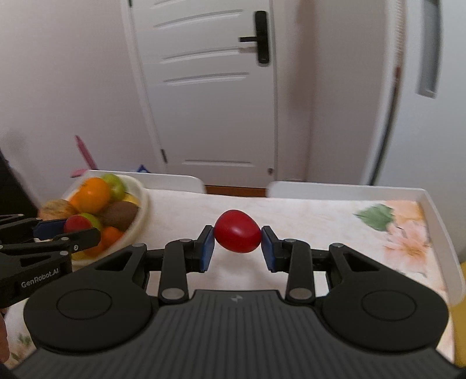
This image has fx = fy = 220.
Q1. Does `assert z(the brown fruit at (x=118, y=215)) >= z(the larger red tomato at (x=236, y=232))` pass, with z the distance along the camera's optical axis?
A1. yes

Q2. Drawing a vertical line through the small red fruit at (x=76, y=223), how many of the larger red tomato at (x=236, y=232) and the small red fruit at (x=76, y=223) lie strictly to its right in the picture: one or none?
A2. one

Q3. Quick one: tapping the small red fruit at (x=76, y=223) to move it nearer the larger red tomato at (x=236, y=232). left or right side, as seen in the image?
A3. left

Q4. Imagine walking toward the camera from a point far beyond both objects along its line of sight. Which would you reach second, the larger red tomato at (x=236, y=232) or the brown fruit at (x=118, y=215)?
A4. the larger red tomato

